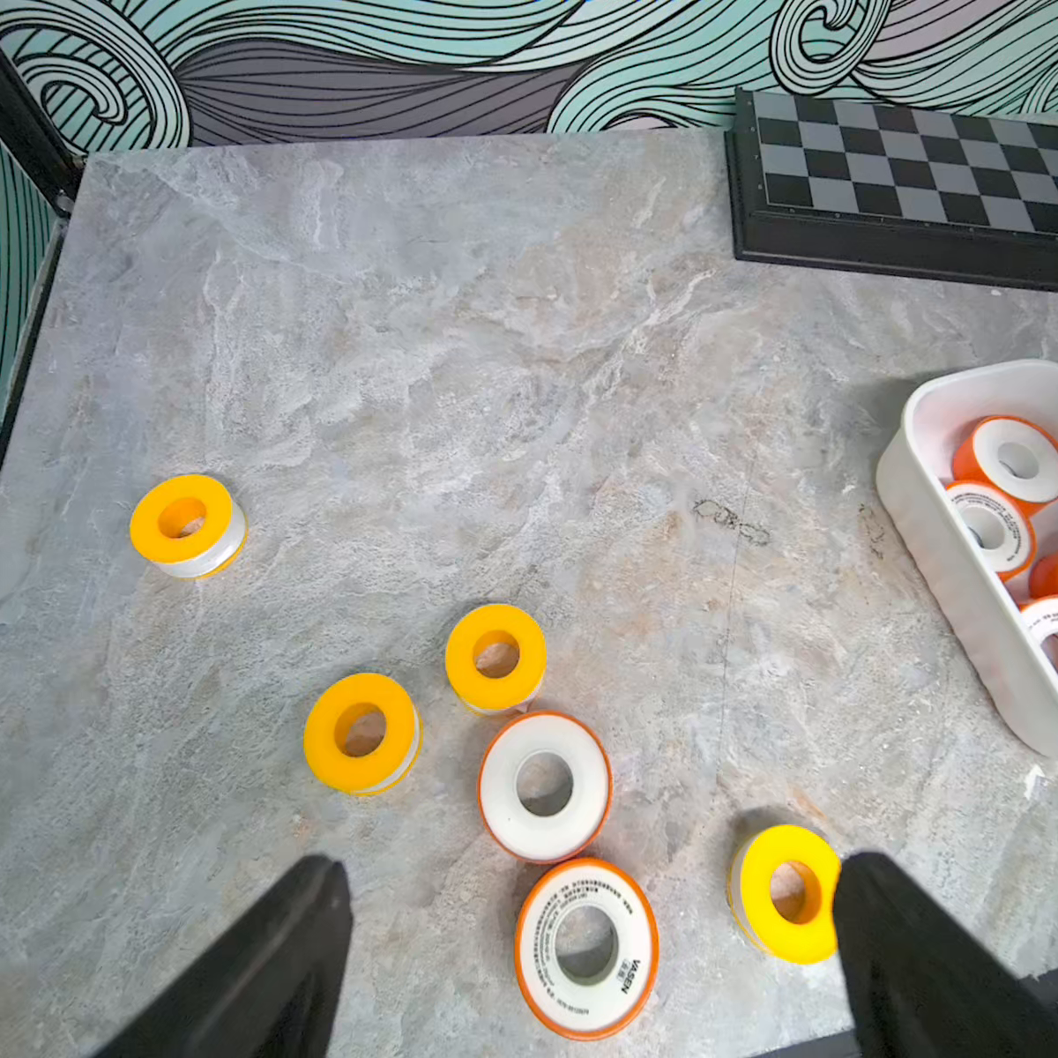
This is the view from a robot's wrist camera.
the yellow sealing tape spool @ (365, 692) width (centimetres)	6.4
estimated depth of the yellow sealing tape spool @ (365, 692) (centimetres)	33.7
